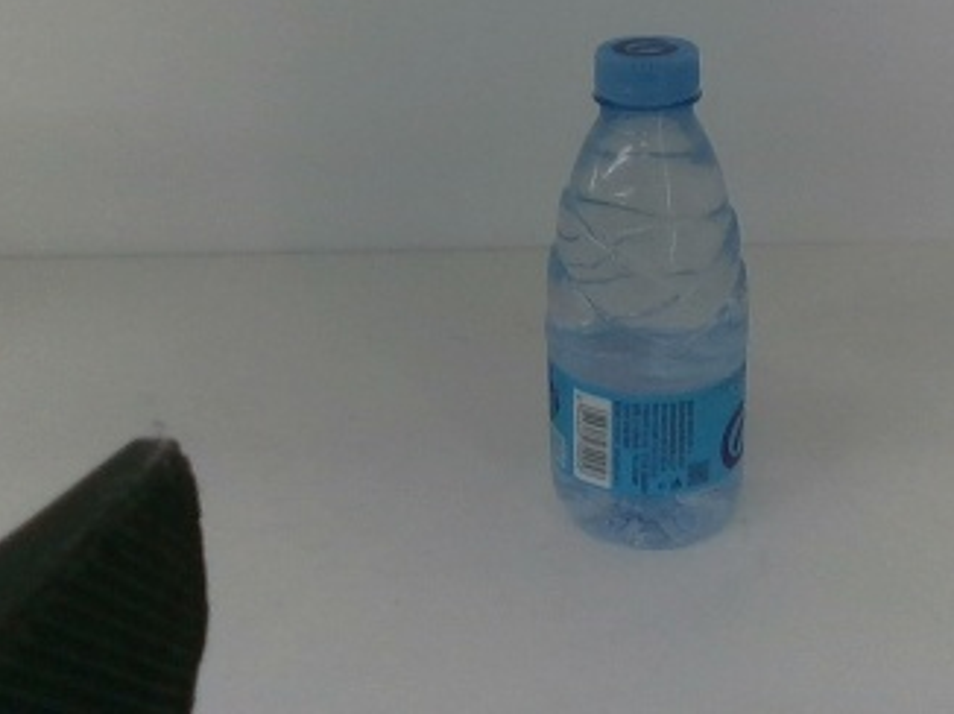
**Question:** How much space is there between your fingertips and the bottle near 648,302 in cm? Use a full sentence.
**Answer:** Distance from the claw tips to the bottle near 648,302 is estimated at 27.9 cm.

